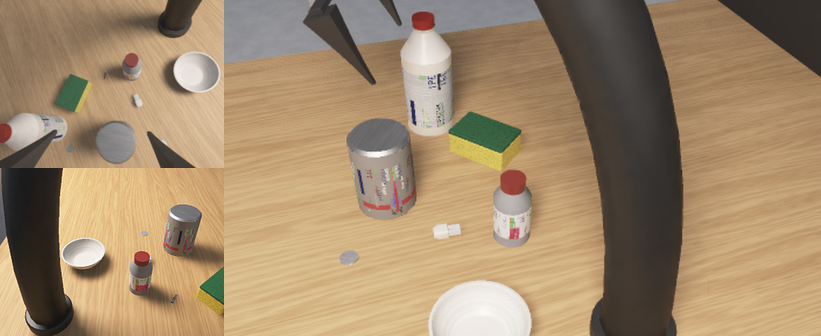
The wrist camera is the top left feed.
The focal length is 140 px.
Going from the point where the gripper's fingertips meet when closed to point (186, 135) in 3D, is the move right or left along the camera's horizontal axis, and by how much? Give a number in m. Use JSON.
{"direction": "right", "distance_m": 0.188}

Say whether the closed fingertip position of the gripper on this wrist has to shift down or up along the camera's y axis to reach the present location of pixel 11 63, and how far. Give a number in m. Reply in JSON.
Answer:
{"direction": "up", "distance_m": 0.119}

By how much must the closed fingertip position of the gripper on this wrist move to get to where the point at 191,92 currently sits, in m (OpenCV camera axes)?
(0.214, -0.031, 0.208)

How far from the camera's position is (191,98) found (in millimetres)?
358

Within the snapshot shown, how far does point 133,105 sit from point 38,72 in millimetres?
306

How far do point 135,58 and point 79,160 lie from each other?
0.287 m

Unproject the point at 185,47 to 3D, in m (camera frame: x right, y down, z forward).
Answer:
(0.205, -0.102, 0.394)

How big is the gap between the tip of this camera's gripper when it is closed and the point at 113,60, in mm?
287

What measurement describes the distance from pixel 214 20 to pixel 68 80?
17.41 inches

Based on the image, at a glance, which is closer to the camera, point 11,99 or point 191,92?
point 191,92

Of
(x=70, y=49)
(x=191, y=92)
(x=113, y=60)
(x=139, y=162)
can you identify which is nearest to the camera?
(x=139, y=162)

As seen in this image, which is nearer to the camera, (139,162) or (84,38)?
(139,162)

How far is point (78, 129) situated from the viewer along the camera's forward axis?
1.238 ft

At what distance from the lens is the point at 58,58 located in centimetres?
44.2

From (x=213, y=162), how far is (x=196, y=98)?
0.145 meters

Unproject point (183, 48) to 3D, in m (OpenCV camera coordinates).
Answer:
(0.199, -0.101, 0.395)

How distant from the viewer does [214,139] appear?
0.328 metres

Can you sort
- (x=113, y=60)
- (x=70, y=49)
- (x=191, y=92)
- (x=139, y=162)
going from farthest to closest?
(x=70, y=49)
(x=113, y=60)
(x=191, y=92)
(x=139, y=162)

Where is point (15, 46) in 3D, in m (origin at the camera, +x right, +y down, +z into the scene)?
(-0.327, -0.128, 0.478)

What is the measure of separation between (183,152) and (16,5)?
2.356 feet

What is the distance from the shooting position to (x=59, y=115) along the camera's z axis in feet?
1.295

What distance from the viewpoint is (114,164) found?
0.344 m

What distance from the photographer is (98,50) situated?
0.430m

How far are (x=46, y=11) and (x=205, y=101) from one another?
0.570m

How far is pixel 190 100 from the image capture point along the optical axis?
1.171 ft

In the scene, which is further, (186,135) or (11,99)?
(11,99)

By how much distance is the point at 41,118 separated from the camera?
0.956ft
